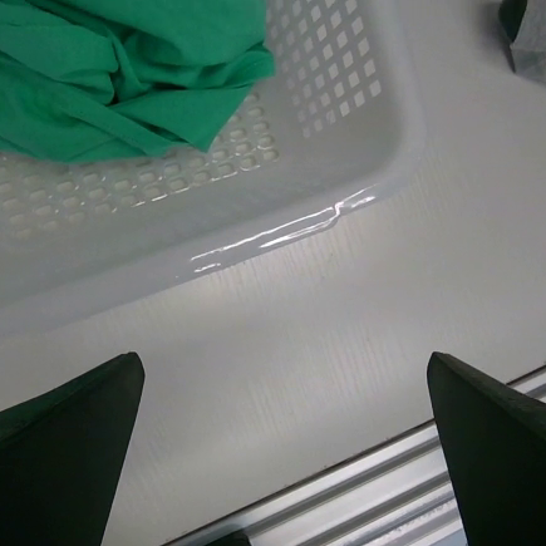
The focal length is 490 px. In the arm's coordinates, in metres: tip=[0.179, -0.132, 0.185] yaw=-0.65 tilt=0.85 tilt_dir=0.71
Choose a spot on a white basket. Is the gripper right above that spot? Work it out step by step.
White basket: pixel (5, 244)
Going straight down, the gripper lands at: (224, 315)
Offset right in the picture ≈ -0.127 m
Offset up in the picture ≈ 0.044 m
Picture right, in the arm's axes = (cos(yaw), sin(yaw)) = (cos(-0.65), sin(-0.65)) = (0.796, -0.605)
Picture up, in the arm's axes = (-sin(yaw), cos(yaw)) = (0.605, 0.796)
Move = offset right × picture right + offset up × picture up = -0.127 × (0.796, -0.605) + 0.044 × (0.605, 0.796) = (-0.074, 0.112) m
Goal = tip + move = (0.179, -0.132) + (-0.074, 0.112) = (0.105, -0.020) m
Length of the move = √((-0.074)² + 0.112²) = 0.134 m
Lined up (within 0.02 m)? 0.134 ≥ 0.02, so no
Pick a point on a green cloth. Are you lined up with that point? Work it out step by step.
Green cloth: pixel (62, 78)
Going straight down, the gripper lands at: (224, 315)
Offset right in the picture ≈ -0.082 m
Offset up in the picture ≈ 0.118 m
Picture right, in the arm's axes = (cos(yaw), sin(yaw)) = (cos(-0.65), sin(-0.65)) = (0.796, -0.605)
Picture up, in the arm's axes = (-sin(yaw), cos(yaw)) = (0.605, 0.796)
Move = offset right × picture right + offset up × picture up = -0.082 × (0.796, -0.605) + 0.118 × (0.605, 0.796) = (0.006, 0.144) m
Goal = tip + move = (0.179, -0.132) + (0.006, 0.144) = (0.185, 0.012) m
Length of the move = √(0.006² + 0.144²) = 0.144 m
Lined up (within 0.02 m)? 0.144 ≥ 0.02, so no
